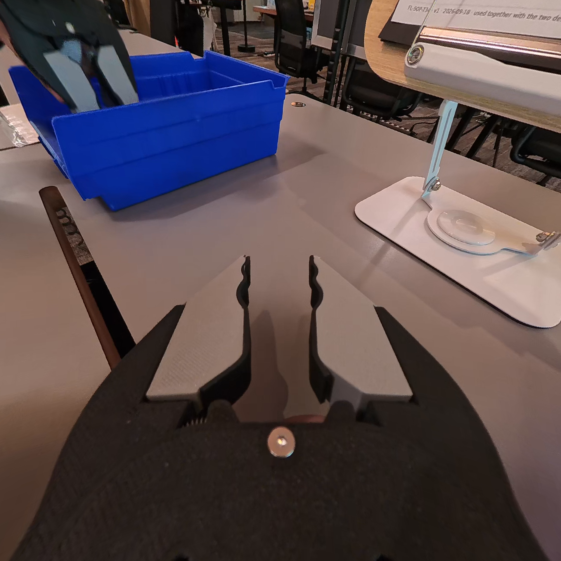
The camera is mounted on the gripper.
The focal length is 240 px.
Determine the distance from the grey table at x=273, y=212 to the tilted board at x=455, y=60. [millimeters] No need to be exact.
My estimate is 199 mm.
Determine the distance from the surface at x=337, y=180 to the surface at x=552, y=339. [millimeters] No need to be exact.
My estimate is 294 mm.
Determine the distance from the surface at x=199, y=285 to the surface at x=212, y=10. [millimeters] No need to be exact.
My estimate is 6317 mm.
